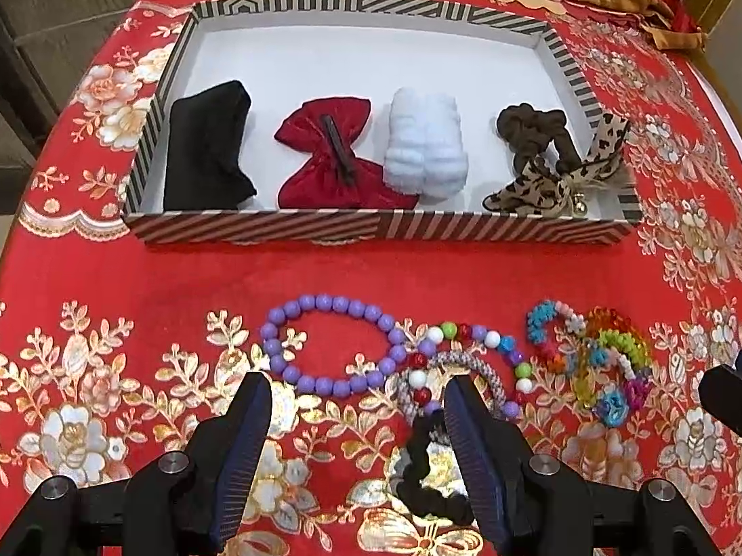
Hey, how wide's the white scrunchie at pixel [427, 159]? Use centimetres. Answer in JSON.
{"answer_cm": 4.4}

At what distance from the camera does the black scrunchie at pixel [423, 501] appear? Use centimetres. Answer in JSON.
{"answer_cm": 19.3}

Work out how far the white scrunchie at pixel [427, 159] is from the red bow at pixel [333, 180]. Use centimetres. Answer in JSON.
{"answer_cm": 5.7}

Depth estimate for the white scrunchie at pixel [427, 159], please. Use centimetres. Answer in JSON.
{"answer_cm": 22.9}

